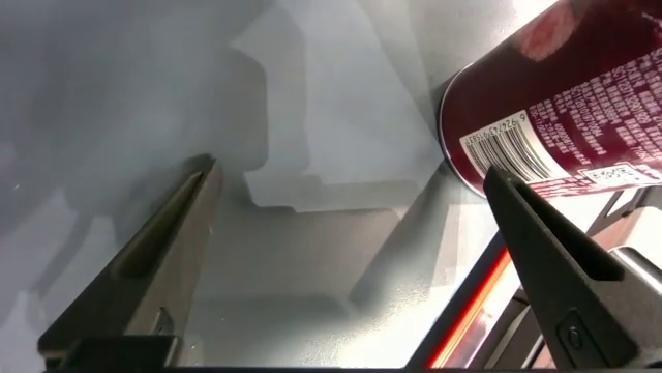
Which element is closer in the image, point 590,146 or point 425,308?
point 590,146

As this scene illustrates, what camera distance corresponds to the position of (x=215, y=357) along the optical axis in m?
0.118

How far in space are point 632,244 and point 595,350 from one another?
32.1 cm

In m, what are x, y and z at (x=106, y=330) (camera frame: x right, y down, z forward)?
(-0.045, 0.027, 0.067)

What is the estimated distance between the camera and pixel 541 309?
3.72 inches

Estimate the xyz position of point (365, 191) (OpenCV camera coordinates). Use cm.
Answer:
(1.3, -0.1, 13.6)

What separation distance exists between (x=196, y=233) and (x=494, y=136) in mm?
105

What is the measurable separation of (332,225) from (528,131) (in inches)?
2.91

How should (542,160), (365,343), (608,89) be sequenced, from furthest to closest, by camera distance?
(365,343)
(542,160)
(608,89)

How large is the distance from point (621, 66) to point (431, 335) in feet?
0.354

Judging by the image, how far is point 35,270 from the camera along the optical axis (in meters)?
0.111

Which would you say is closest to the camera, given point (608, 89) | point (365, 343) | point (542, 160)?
point (608, 89)

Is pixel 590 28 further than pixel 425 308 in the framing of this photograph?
No

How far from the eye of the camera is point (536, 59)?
0.328 ft

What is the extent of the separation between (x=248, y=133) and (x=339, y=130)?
3.6cm

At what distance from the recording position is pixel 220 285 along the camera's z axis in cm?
12.1

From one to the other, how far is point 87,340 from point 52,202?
74mm

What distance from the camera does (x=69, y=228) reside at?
4.47 inches

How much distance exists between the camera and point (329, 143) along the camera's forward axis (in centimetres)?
13.5

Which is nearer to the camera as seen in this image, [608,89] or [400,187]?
[608,89]

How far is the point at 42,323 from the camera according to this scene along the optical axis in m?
0.110

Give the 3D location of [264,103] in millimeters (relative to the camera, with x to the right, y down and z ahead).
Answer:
(-26, -35, 131)

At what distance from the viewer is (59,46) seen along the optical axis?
0.389 feet
